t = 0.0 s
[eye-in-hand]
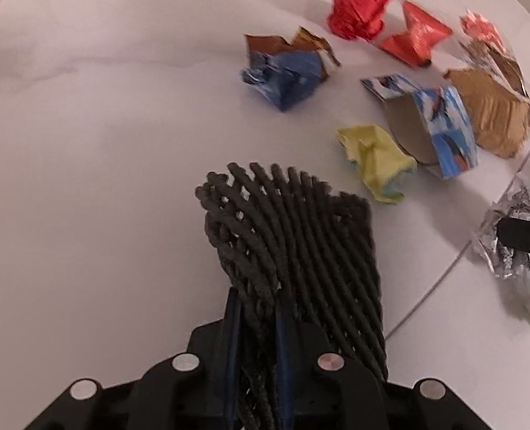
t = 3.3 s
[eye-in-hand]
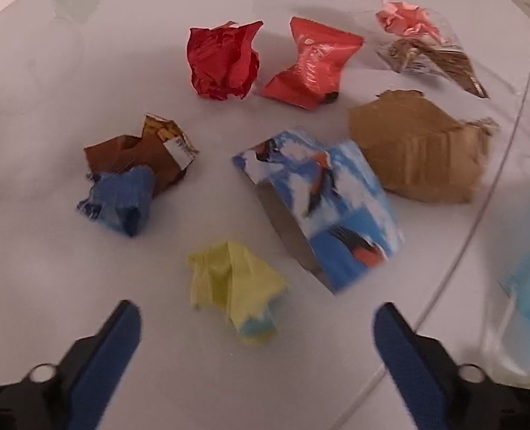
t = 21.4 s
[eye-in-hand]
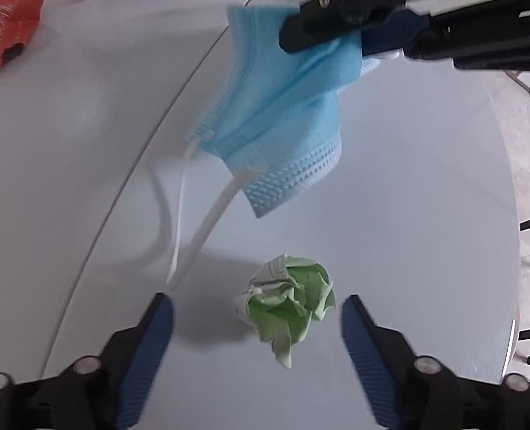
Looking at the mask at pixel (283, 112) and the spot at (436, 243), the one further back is the spot at (436, 243).
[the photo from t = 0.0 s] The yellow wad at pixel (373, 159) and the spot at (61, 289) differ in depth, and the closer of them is the spot at (61, 289).
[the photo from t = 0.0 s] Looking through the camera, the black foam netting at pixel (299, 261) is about 12 centimeters away.
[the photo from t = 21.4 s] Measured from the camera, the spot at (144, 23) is 18 centimeters away.
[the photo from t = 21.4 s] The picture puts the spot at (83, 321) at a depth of 12 centimeters.
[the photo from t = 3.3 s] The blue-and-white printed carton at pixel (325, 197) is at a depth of 15 centimeters.
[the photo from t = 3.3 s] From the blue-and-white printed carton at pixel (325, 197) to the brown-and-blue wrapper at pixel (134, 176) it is 9 centimeters.
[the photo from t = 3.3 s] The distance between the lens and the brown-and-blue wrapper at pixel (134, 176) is 15 centimeters.
